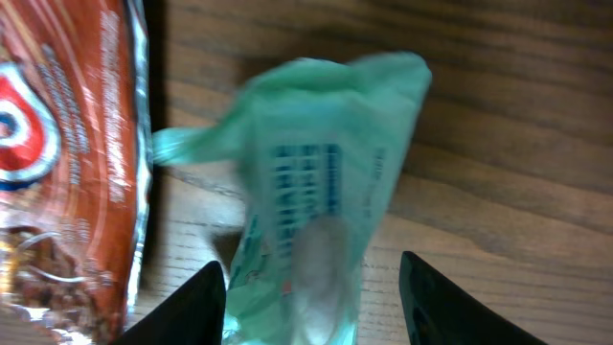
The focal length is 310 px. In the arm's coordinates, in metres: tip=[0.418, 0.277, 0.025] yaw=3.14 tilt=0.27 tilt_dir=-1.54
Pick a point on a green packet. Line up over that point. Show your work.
Green packet: pixel (313, 130)
Spot straight below the gripper: (302, 285)
Error right in the picture: about 0.003 m
Error up in the picture: about 0.047 m
Picture right, in the arm's axes = (cos(yaw), sin(yaw)) = (cos(3.14), sin(3.14)) = (-1.000, 0.002)
Picture up, in the arm's axes = (-sin(yaw), cos(yaw)) = (-0.002, -1.000)
Move = error right * picture right + error up * picture up = 0.003 * (-1.000, 0.002) + 0.047 * (-0.002, -1.000) = (-0.003, -0.047) m
New position = tip + move = (0.418, 0.277) + (-0.003, -0.047) = (0.415, 0.230) m
Length of the move = sqrt((-0.003)^2 + (-0.047)^2) = 0.047 m
Lined up before moving (within 0.02 m)? 0.047 >= 0.02, so no
